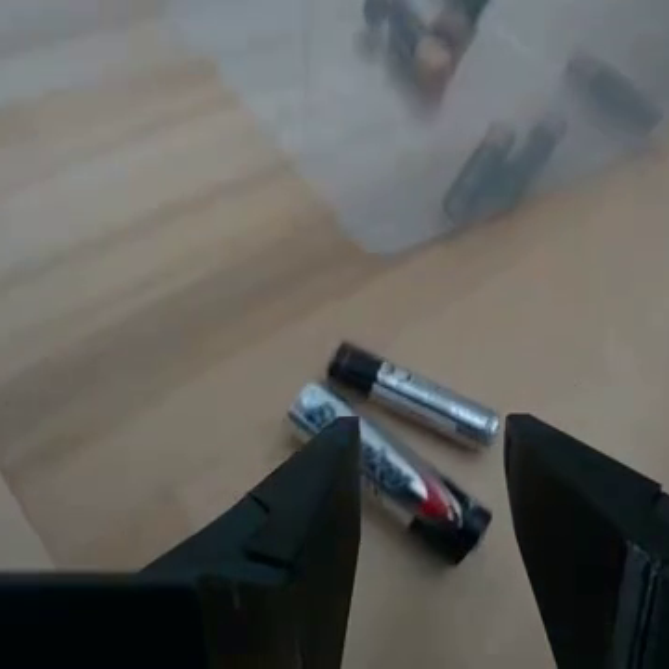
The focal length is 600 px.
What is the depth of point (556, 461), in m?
0.084
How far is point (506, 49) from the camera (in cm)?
25.4
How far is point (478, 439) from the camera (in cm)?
14.7
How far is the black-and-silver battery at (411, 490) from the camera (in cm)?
13.0
